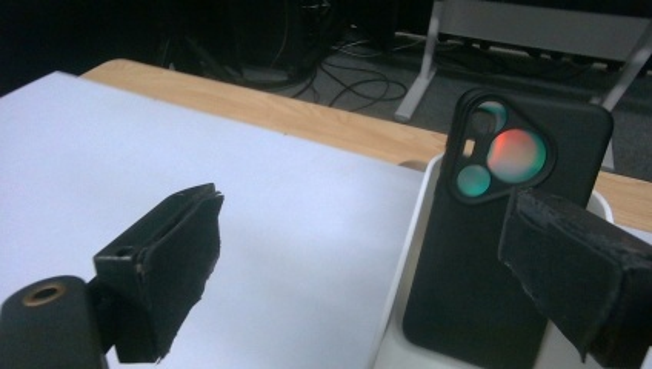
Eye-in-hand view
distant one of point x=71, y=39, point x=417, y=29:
Point x=417, y=29
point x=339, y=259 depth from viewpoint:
0.270 metres
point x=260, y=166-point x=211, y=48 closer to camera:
Point x=260, y=166
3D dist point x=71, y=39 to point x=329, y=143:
1.181 metres
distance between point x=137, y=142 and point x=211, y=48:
1.252 metres
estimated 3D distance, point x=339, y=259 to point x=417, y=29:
1.926 metres
